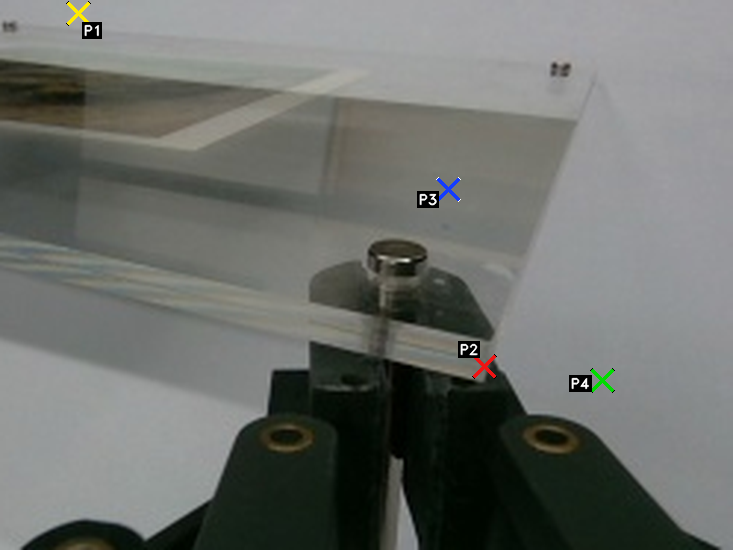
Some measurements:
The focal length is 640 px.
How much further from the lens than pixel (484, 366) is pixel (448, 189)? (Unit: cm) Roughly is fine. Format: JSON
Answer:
{"answer_cm": 15}
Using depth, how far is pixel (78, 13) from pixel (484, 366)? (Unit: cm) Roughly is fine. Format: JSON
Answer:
{"answer_cm": 40}
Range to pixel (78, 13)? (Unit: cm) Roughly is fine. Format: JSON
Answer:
{"answer_cm": 39}
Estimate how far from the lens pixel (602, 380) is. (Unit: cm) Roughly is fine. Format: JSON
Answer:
{"answer_cm": 17}
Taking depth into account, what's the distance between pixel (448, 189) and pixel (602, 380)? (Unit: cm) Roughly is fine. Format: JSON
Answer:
{"answer_cm": 9}
